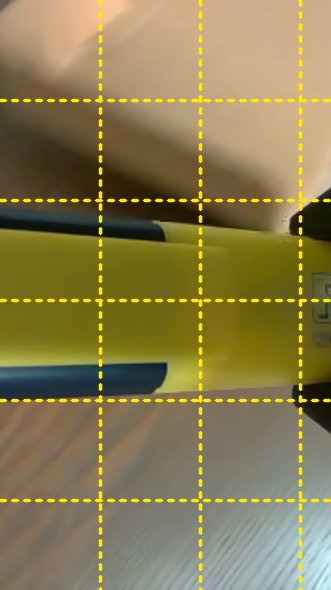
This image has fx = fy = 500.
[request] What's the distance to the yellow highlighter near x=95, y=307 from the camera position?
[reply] It's about 67 millimetres away.
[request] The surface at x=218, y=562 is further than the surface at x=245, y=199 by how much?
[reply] Close to 42 millimetres.
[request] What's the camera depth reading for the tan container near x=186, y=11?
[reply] Maybe 248 millimetres.
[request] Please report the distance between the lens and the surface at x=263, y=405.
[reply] I'd estimate 271 millimetres.
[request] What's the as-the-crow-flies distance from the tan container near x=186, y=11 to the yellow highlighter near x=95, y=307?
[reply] My estimate is 229 millimetres.
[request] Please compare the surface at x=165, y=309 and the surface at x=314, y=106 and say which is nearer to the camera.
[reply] The surface at x=165, y=309 is closer to the camera.
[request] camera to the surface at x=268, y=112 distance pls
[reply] I'd say 217 millimetres.
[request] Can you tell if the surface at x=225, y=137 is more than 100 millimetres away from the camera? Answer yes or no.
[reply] yes
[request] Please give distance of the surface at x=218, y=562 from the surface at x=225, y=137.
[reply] ~201 millimetres
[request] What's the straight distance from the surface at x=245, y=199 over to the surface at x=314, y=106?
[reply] That's roughly 55 millimetres.
